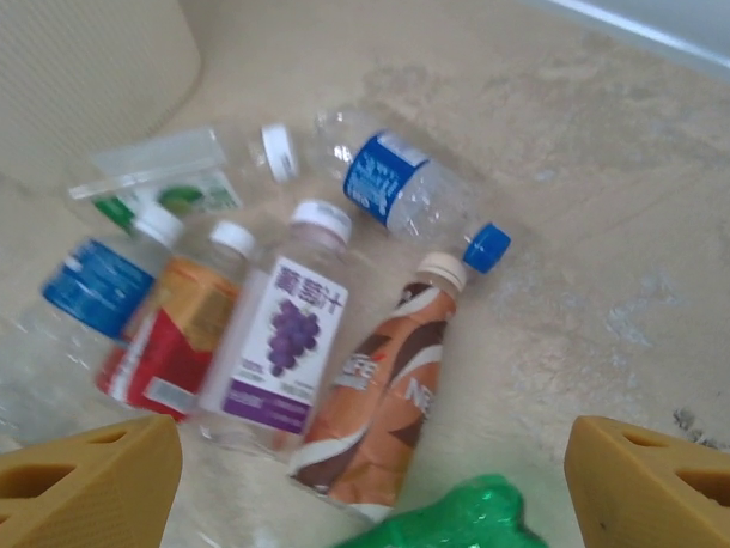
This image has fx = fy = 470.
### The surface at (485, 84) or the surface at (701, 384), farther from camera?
surface at (485, 84)

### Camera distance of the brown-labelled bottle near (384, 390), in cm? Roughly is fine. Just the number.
25

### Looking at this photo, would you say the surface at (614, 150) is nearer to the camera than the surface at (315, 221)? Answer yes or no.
No.

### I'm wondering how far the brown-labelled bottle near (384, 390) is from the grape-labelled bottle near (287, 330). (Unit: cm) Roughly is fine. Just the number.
7

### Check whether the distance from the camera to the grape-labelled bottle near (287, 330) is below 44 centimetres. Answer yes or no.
Yes.

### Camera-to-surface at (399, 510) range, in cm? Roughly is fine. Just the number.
28

